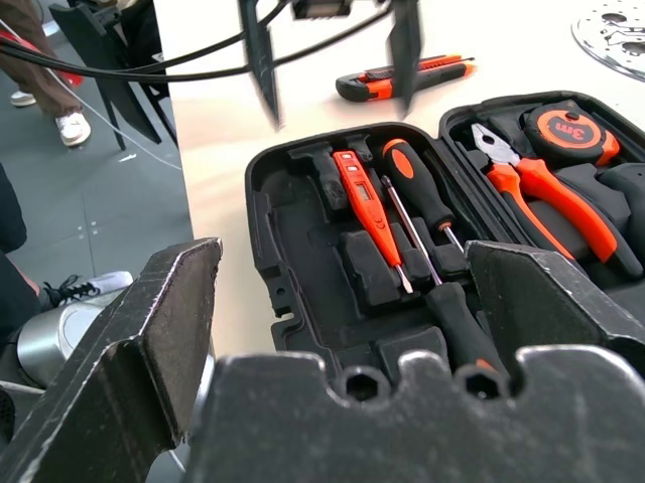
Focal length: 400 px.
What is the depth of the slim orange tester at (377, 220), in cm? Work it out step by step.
Actual span ≈ 1.5 cm
Endpoints: (364, 227), (385, 216)
Span in pixels = √((385 − 364)² + (227 − 216)²) = 24 px
Depth = focal length × actual span ÷ span in pixels = 400 × 1.5 ÷ 24 = 25.0 cm
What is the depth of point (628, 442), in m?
0.042
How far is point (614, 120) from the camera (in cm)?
29.6
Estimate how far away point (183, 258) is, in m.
0.078
